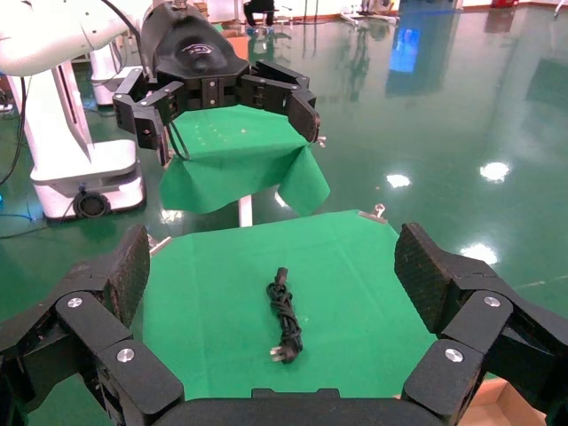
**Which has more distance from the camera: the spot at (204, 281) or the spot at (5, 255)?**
Between the spot at (5, 255) and the spot at (204, 281), the greater distance from the camera belongs to the spot at (5, 255).

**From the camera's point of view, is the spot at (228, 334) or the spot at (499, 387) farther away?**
Between the spot at (228, 334) and the spot at (499, 387), the one that lies farther from the camera is the spot at (228, 334).

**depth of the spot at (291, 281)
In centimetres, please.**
Measured from the camera, the spot at (291, 281) is 82.3 cm away.

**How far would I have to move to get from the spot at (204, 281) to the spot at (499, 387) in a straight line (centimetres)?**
The actual distance between the spot at (204, 281) and the spot at (499, 387) is close to 54.3 cm.

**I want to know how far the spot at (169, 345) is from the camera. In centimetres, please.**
The spot at (169, 345) appears at a camera distance of 66.9 cm.

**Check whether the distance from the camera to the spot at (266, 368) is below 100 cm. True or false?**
True

